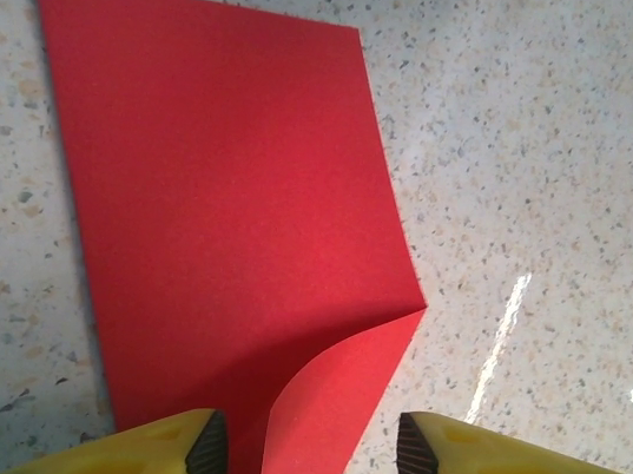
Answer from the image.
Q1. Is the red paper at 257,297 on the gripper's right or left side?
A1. It's left for the red paper at 257,297.

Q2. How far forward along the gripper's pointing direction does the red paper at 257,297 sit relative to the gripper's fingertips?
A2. 4.0 cm or so.

